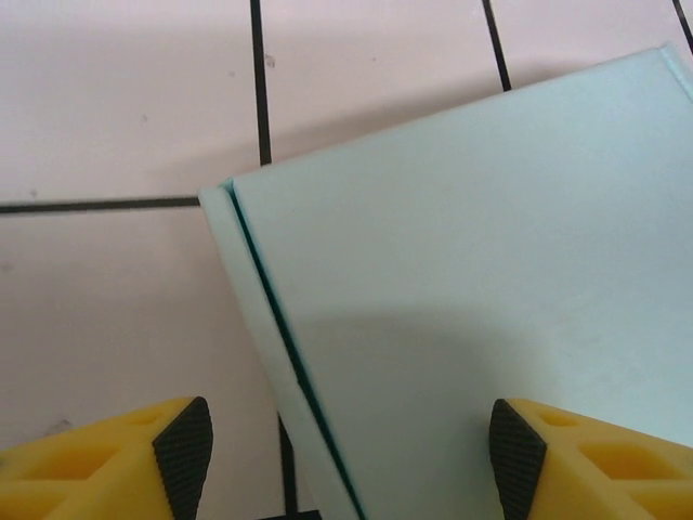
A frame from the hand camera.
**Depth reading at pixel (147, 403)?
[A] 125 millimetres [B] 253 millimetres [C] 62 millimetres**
A

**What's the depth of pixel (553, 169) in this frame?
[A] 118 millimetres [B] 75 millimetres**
A

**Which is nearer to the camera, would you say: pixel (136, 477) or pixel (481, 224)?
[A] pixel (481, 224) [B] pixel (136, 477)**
B

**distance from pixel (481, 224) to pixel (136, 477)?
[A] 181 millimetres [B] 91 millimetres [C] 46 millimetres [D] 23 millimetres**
B

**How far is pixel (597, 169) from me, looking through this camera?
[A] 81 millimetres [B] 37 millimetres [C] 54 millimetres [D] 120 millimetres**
D

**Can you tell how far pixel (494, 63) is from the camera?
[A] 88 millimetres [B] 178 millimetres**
B

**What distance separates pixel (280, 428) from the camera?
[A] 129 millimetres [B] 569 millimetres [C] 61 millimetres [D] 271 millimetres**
A

